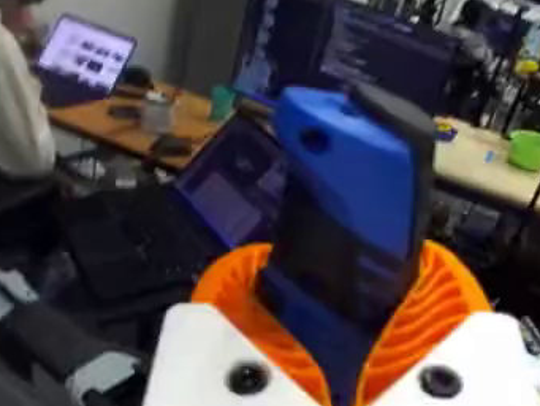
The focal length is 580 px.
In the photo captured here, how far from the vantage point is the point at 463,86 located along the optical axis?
4107 millimetres

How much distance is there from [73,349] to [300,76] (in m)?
1.274

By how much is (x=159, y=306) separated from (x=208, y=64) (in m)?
2.624

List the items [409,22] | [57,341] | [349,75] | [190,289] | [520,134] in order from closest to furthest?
1. [57,341]
2. [190,289]
3. [409,22]
4. [349,75]
5. [520,134]

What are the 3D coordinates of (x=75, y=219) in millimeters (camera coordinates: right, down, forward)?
(-343, 31, 1064)

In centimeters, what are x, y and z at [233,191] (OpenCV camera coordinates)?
(-6.6, -2.1, 108.6)

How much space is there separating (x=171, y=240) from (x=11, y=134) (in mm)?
626

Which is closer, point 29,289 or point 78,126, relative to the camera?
point 29,289

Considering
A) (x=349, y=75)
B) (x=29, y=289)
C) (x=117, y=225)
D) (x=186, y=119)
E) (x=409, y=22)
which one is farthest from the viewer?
(x=186, y=119)

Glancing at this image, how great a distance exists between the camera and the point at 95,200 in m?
1.127

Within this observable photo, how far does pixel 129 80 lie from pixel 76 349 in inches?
68.06

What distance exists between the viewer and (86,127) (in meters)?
1.676

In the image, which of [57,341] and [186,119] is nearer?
[57,341]

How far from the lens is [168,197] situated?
3.786 ft

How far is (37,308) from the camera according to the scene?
1.669ft

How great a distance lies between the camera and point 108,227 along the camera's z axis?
3.451 feet

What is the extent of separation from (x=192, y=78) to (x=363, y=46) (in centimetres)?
206.3

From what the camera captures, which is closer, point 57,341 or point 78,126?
point 57,341

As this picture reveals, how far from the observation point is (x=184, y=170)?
47.07 inches

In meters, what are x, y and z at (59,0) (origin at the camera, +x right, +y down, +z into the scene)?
(-0.850, -0.821, 2.481)

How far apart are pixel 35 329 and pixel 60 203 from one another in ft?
2.153

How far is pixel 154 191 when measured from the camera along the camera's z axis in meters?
1.168

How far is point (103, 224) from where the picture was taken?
106.1 cm
